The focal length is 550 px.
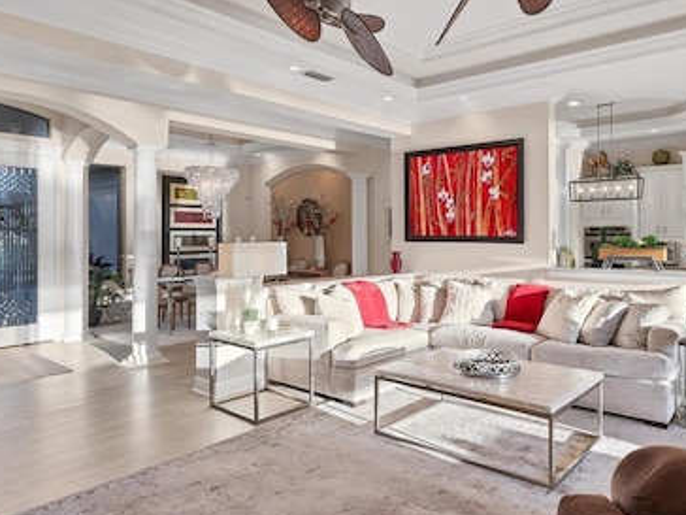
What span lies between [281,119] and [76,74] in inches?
95.7

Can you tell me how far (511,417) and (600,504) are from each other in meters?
2.09

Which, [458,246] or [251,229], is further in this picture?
[251,229]

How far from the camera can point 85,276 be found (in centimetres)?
768

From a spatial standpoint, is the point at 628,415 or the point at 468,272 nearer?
the point at 628,415

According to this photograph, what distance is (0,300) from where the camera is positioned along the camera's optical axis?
283 inches

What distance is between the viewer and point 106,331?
810 centimetres

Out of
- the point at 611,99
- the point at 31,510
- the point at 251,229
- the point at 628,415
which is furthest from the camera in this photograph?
the point at 251,229

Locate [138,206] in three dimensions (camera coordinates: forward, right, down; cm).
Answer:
(602, -205, -55)

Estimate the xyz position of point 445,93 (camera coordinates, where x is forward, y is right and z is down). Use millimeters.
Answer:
(5587, 1101, -1740)

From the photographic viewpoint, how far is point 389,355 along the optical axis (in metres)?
4.64

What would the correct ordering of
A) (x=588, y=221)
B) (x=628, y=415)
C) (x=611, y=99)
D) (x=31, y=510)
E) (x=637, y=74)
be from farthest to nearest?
1. (x=588, y=221)
2. (x=611, y=99)
3. (x=637, y=74)
4. (x=628, y=415)
5. (x=31, y=510)

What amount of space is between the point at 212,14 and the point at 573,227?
17.4 feet

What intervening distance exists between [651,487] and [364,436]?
2.19 meters

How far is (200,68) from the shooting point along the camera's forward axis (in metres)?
4.54

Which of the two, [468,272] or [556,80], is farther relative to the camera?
[468,272]

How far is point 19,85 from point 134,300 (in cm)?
228

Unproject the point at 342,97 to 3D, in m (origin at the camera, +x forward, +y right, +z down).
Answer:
(5.57, 0.02, -1.65)

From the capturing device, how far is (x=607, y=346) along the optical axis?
4061mm

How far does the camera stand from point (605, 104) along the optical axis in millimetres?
5788

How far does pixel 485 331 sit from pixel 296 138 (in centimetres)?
395

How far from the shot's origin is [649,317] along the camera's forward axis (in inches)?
154

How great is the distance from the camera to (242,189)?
10.9 metres
